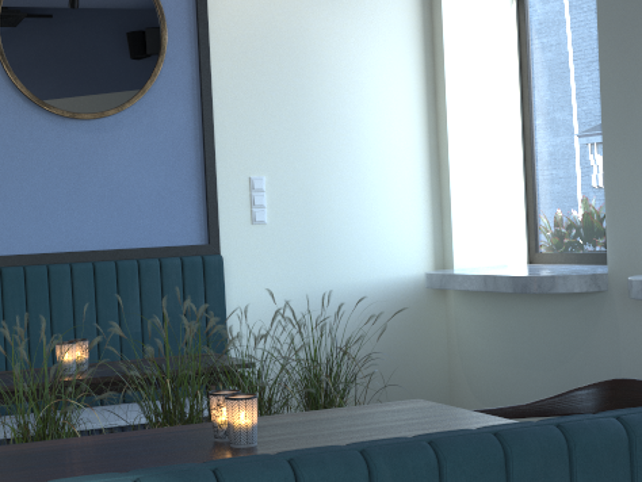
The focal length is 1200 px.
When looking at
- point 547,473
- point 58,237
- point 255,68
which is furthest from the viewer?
point 255,68

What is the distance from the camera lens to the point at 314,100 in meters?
6.31

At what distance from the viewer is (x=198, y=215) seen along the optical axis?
6.04m

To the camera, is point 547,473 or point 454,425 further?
point 454,425

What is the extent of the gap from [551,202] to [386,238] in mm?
909

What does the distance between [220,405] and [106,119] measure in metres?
3.22

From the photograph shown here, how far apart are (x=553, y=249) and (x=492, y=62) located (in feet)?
3.51

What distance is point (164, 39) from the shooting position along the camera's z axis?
594cm

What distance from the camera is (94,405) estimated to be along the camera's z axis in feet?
18.8

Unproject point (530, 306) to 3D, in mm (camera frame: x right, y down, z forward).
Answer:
(1012, 320, 5897)

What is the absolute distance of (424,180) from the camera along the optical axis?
21.6 feet

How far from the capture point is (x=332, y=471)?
1.64 m

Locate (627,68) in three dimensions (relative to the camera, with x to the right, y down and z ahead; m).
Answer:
(1.29, -0.73, 5.17)

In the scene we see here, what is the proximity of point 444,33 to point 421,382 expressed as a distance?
1.89 m

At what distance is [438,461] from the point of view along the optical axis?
1.72 metres

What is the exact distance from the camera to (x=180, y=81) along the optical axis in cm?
600

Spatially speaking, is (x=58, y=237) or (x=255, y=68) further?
(x=255, y=68)

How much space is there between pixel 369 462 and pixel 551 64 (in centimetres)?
510

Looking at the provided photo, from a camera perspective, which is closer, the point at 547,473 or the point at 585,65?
the point at 547,473

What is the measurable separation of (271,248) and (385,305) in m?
0.73

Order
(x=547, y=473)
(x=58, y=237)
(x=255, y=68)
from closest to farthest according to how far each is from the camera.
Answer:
(x=547, y=473), (x=58, y=237), (x=255, y=68)

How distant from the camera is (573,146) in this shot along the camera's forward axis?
635 cm

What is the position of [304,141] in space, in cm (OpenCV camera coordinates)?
(-9, -52, 629)
